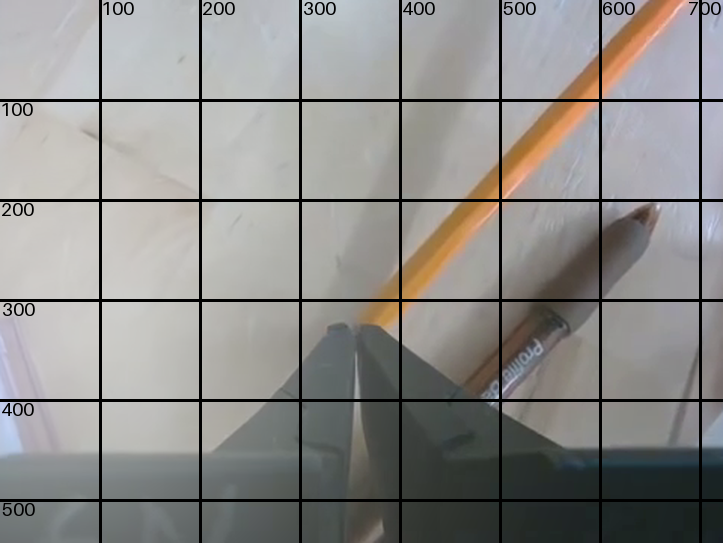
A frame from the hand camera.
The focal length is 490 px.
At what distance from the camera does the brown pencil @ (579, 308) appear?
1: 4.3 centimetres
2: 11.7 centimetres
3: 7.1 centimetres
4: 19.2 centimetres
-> 2
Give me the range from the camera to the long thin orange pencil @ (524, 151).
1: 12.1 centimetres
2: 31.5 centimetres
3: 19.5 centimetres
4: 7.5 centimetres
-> 1
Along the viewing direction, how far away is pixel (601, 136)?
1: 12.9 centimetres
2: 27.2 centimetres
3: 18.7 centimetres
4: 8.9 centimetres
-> 1
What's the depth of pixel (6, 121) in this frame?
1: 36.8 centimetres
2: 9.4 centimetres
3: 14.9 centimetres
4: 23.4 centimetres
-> 2
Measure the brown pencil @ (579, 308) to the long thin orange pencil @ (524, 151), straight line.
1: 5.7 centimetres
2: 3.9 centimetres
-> 2
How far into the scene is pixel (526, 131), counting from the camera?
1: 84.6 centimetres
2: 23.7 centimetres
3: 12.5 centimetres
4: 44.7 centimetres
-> 3
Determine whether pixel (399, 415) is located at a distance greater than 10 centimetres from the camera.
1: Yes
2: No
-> 2
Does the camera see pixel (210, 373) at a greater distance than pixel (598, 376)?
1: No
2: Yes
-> 1
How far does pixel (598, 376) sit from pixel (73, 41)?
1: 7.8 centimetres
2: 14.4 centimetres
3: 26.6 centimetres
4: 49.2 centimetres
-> 2
